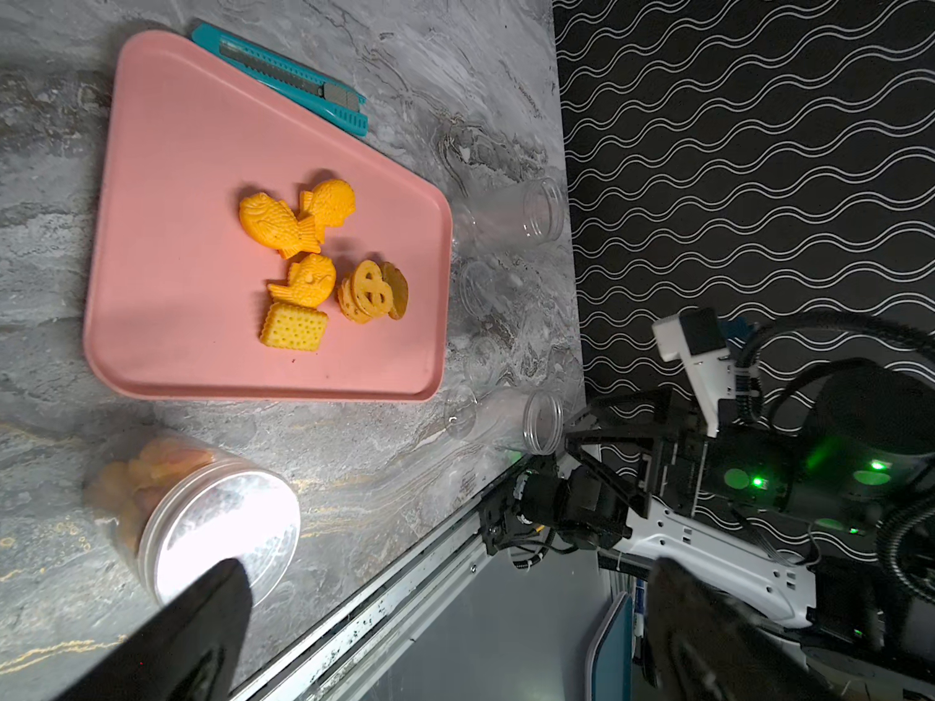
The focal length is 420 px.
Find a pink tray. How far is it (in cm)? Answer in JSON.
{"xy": [169, 193], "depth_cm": 27.1}
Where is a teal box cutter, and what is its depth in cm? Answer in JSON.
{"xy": [283, 71], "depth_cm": 32.2}
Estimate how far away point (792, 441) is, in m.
0.319
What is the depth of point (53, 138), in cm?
23.1
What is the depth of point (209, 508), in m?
0.179
